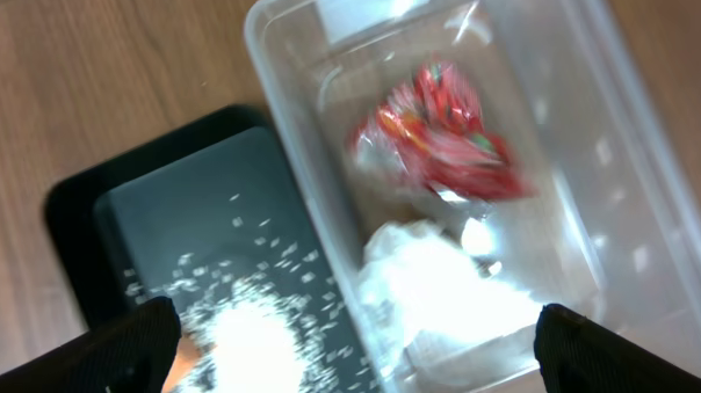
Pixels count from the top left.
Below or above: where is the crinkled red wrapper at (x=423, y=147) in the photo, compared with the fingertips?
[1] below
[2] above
2
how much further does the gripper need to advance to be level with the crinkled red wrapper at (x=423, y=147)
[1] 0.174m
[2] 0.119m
1
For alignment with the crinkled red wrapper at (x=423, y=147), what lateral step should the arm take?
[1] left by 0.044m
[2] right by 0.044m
2
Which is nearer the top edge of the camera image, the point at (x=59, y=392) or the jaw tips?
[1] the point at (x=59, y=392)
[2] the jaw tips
2
